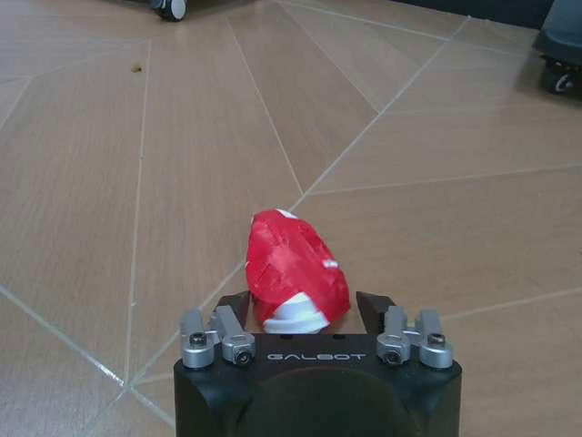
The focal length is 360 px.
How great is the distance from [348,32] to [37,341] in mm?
711

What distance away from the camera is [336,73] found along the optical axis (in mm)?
535

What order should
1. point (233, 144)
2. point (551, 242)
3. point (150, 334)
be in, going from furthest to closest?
point (233, 144) → point (551, 242) → point (150, 334)

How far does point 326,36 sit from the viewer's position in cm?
66.2

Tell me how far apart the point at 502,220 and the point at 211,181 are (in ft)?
0.862

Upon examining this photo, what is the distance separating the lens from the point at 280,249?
205mm

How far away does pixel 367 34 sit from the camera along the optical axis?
0.694 m

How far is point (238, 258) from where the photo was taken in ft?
0.862

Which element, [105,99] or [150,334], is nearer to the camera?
[150,334]

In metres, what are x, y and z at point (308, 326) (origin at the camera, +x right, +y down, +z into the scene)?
(0.012, 0.057, 0.193)

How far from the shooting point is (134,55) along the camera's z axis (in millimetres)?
534

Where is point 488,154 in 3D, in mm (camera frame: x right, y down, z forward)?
(226, -74, 394)

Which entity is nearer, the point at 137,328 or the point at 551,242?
the point at 137,328

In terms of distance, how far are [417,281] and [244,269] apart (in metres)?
0.126

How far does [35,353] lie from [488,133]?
487mm

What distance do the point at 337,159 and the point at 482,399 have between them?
24.1 centimetres

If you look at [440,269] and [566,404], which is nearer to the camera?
[566,404]

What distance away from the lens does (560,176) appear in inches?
14.64

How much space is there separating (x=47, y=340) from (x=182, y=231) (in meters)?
0.111

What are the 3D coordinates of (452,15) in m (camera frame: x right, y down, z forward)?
(0.404, -0.500, 0.857)

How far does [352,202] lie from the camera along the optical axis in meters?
0.317

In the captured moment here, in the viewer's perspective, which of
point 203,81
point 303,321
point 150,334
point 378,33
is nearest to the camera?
point 303,321

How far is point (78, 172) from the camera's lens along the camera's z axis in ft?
1.059
